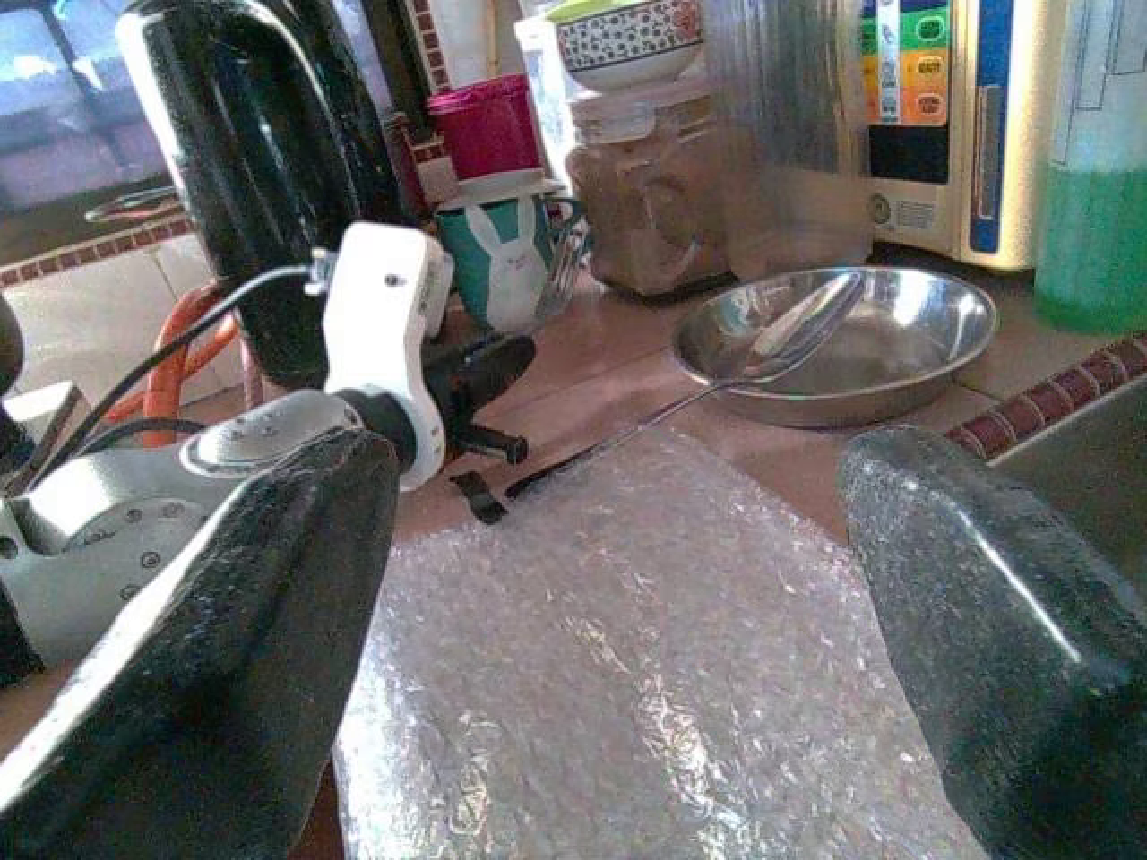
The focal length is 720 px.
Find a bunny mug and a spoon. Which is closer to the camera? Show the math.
Bunny mug: at (499, 240), depth ≈ 50.8 cm
Spoon: at (791, 341), depth ≈ 33.4 cm
Depths: 33.4 < 50.8
Answer: spoon
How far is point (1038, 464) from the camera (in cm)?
32.8
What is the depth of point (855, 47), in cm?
41.8
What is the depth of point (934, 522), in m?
0.076
